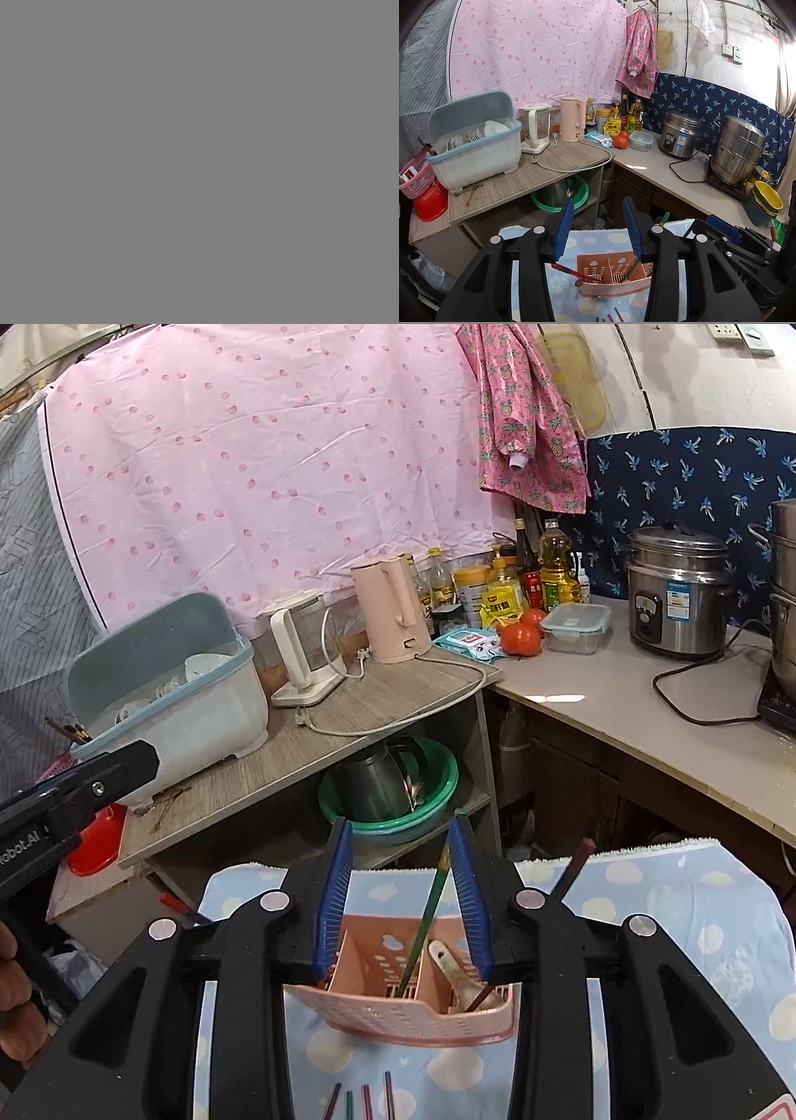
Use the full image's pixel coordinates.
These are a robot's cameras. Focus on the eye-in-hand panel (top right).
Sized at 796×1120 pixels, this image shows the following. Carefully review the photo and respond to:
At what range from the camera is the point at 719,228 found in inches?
5.25

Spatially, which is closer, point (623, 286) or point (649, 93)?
point (623, 286)

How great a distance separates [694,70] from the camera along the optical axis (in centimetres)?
85.0

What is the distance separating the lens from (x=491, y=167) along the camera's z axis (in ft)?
1.52

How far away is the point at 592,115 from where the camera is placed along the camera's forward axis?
1035 mm

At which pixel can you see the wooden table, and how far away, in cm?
[558,161], 66.7 cm

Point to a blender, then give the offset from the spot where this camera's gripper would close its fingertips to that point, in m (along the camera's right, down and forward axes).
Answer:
[536,128], offset (-0.287, -0.182, 0.525)

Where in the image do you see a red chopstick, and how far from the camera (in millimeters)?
[572, 271], 182 millimeters

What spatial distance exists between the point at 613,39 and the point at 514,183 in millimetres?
1160

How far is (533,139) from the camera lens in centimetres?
66.5

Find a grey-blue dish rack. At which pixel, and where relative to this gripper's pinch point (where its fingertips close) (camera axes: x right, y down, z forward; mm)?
[473,148], offset (-405, -74, 246)

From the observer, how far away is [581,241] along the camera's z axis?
387 millimetres

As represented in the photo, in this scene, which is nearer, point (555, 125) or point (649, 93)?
point (555, 125)

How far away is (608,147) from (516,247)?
80.3 centimetres

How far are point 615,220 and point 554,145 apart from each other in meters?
0.76

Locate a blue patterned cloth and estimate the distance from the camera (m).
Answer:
[597,238], 0.407 m

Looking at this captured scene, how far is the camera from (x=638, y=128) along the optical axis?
3.448ft

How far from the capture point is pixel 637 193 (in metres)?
0.90

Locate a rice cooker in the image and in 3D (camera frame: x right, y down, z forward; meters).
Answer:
(679, 136), at (0.467, -0.139, 0.779)

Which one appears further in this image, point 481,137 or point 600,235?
point 481,137

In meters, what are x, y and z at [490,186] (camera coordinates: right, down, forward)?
(-0.405, 0.095, 0.463)

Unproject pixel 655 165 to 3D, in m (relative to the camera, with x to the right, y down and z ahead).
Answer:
(0.308, 0.023, 0.769)

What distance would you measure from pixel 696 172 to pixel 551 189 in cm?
81.3
